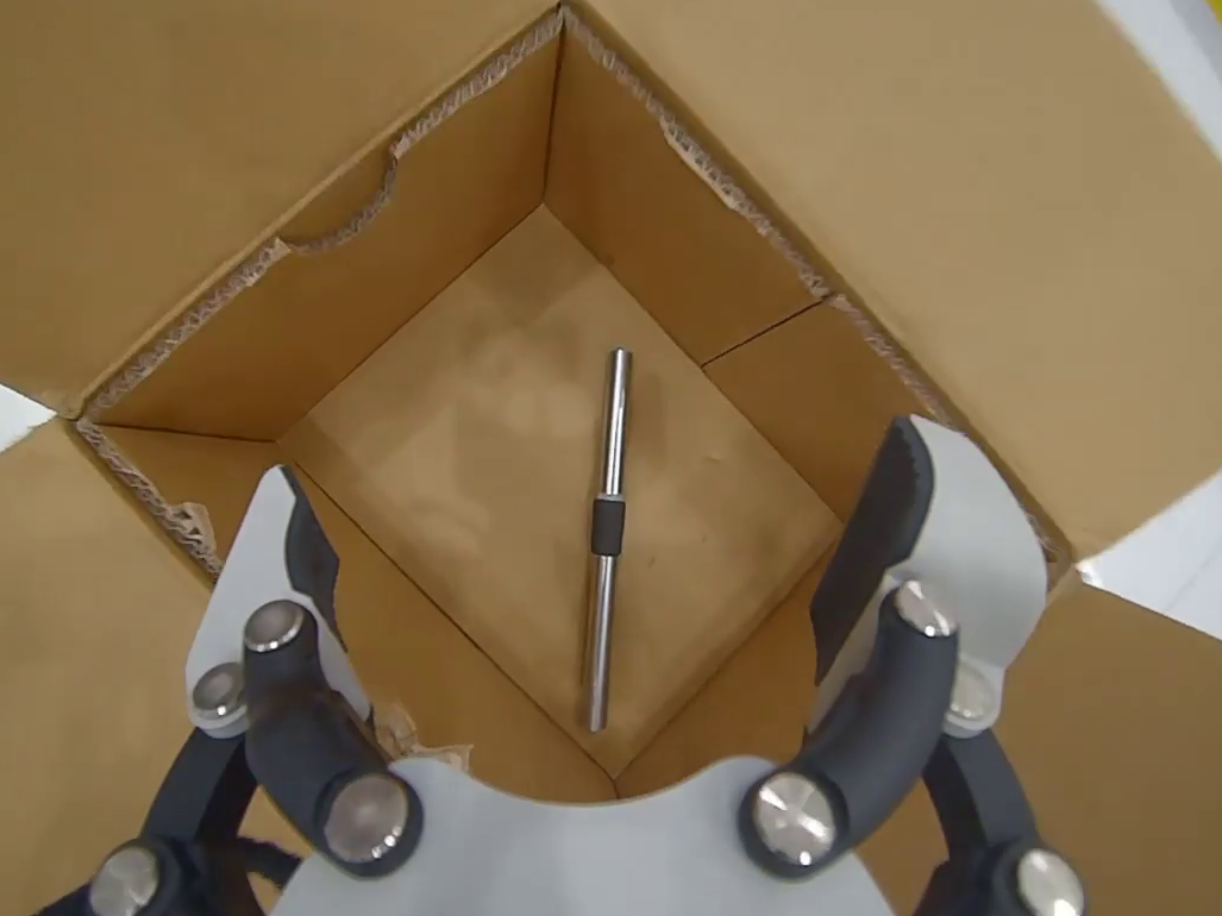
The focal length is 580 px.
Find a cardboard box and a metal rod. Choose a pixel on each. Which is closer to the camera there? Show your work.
Cardboard box: at (696, 130), depth ≈ 21.7 cm
Metal rod: at (605, 533), depth ≈ 34.2 cm
Compare the depths: 21.7 < 34.2
Closer: cardboard box
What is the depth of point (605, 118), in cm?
24.5
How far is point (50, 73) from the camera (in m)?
0.142
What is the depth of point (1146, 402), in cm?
19.8
